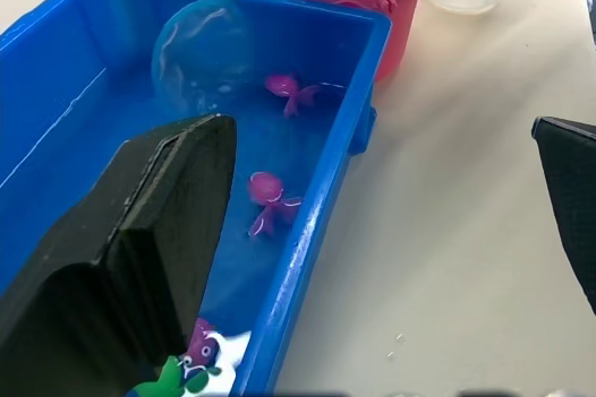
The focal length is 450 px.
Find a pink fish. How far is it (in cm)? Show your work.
Position in the image: (283, 85)
Endpoints: (266, 89), (313, 104)
Span in the image = sqrt((313 - 266)^2 + (104 - 89)^2) = 49 px
Real span ≈ 3.4 cm
Depth = focal length * real span / span in the image = 450 * 3.4 / 49 = 31.2 cm
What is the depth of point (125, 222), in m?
0.057
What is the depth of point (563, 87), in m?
0.363
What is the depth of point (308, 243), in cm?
18.4
